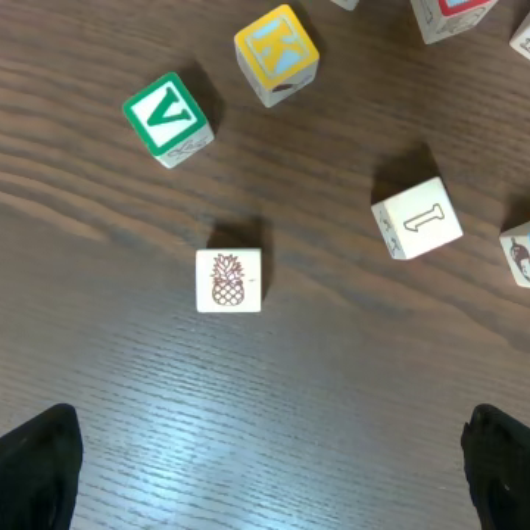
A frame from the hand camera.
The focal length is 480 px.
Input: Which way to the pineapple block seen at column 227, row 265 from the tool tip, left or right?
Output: left
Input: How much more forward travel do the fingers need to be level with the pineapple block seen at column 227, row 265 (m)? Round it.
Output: 0.13 meters
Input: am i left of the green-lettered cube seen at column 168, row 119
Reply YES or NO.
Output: NO
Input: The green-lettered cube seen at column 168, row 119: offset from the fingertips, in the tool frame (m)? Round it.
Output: left 0.05 meters; up 0.04 meters; forward 0.16 meters
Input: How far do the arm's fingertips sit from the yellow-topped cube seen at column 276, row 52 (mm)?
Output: 181 millimeters
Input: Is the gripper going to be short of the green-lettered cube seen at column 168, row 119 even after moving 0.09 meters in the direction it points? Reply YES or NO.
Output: YES
